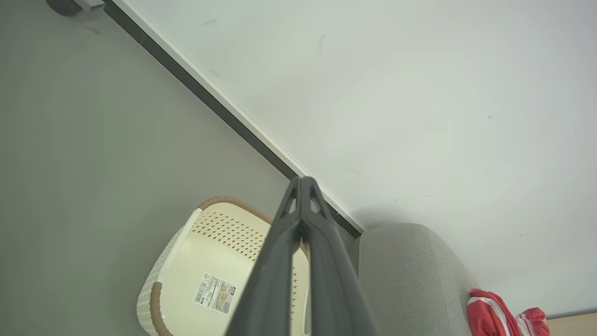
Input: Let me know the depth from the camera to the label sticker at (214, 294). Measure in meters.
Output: Seen from the camera, the label sticker at (214, 294) lies at a depth of 0.464 meters.
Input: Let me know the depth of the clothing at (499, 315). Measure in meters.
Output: Seen from the camera, the clothing at (499, 315) lies at a depth of 0.486 meters.
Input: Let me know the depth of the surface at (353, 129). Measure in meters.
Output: Seen from the camera, the surface at (353, 129) lies at a depth of 0.625 meters.
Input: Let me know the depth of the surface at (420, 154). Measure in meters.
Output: Seen from the camera, the surface at (420, 154) lies at a depth of 0.645 meters.
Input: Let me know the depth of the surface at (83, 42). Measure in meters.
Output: Seen from the camera, the surface at (83, 42) lies at a depth of 0.447 meters.
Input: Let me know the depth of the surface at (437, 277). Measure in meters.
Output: Seen from the camera, the surface at (437, 277) lies at a depth of 0.562 meters.
